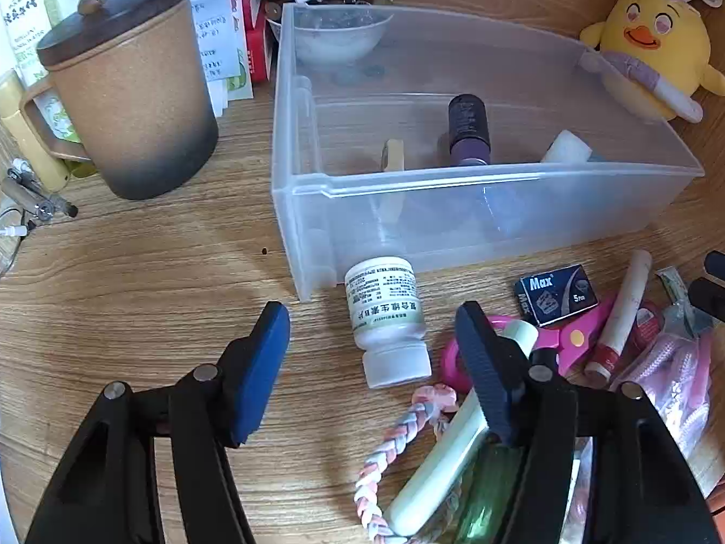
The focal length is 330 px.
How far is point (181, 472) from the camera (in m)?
0.041
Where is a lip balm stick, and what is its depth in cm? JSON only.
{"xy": [621, 312], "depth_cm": 13.6}
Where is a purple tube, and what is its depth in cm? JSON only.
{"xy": [469, 128], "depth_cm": 18.7}
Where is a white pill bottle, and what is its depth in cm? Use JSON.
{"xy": [388, 320], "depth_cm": 11.8}
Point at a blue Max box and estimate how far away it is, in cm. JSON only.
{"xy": [556, 293], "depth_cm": 15.2}
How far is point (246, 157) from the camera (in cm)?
19.7
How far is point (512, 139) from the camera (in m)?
0.234
